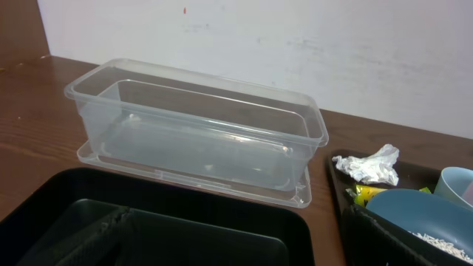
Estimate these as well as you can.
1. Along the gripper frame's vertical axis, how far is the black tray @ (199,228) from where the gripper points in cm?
About 14.4 centimetres down.
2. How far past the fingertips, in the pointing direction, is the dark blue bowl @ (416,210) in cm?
About 16.3 centimetres, forward only.
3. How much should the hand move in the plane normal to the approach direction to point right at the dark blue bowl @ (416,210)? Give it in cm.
You'd move 23.3 centimetres right and 15.4 centimetres down.
